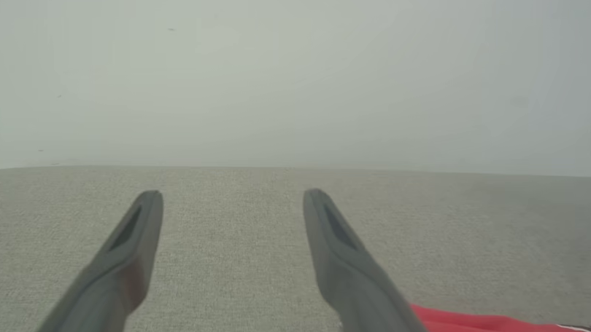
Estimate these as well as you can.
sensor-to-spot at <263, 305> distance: 11 inches
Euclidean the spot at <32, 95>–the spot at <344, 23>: 23 inches
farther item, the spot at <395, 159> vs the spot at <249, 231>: The spot at <395, 159>
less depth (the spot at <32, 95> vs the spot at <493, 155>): The spot at <32, 95>
